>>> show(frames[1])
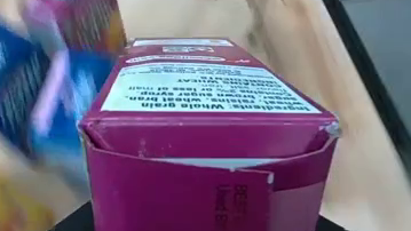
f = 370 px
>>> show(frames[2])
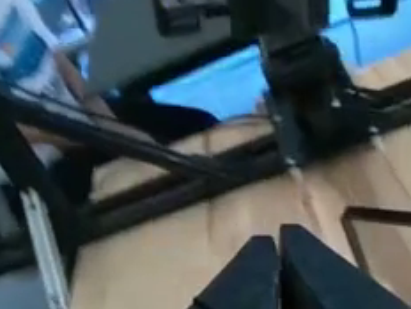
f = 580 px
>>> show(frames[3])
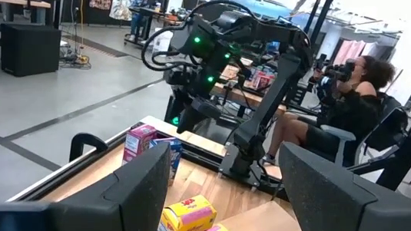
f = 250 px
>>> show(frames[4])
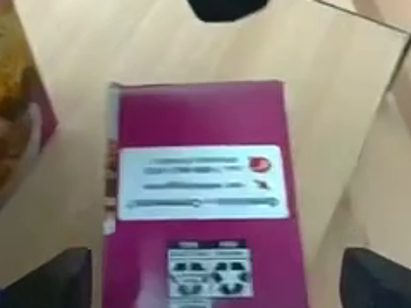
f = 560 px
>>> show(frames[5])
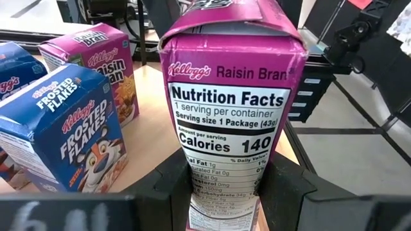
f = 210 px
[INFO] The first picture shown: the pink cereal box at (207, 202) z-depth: 0.061 m
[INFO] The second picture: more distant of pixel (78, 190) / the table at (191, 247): pixel (78, 190)
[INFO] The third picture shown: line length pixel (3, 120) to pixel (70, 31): 3.178 m
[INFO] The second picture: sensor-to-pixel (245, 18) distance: 0.425 m
